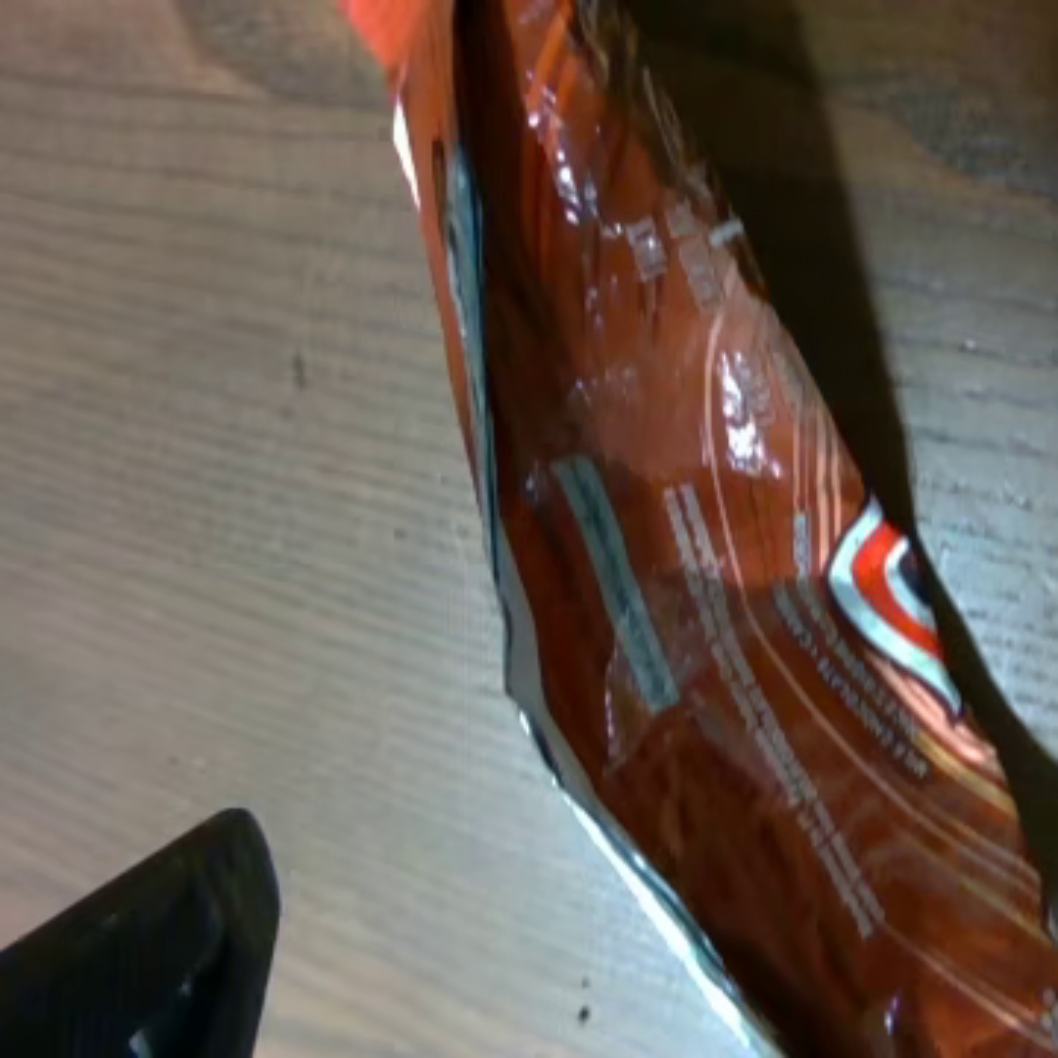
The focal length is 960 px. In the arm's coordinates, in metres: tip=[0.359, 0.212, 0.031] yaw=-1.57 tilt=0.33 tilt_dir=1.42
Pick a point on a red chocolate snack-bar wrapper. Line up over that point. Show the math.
Red chocolate snack-bar wrapper: at (771, 753)
Going straight down, the gripper lands at: (710, 784)
Error right in the image: about 0.005 m
Error up in the image: about 0.001 m
Image right, in the arm's axes = (cos(yaw), sin(yaw)) = (cos(-1.57), sin(-1.57)) = (0.001, -1.000)
Image up, in the arm's axes = (-sin(yaw), cos(yaw)) = (1.000, 0.001)
Move = error right * image right + error up * image up = 0.005 * (0.001, -1.000) + 0.001 * (1.000, 0.001) = (0.001, -0.005) m
New position = tip + move = (0.359, 0.212) + (0.001, -0.005) = (0.360, 0.207) m
Distance to move = sqrt(0.001^2 + (-0.005)^2) = 0.005 m
Lined up already (within 0.02 m)? 0.005 < 0.02, so yes
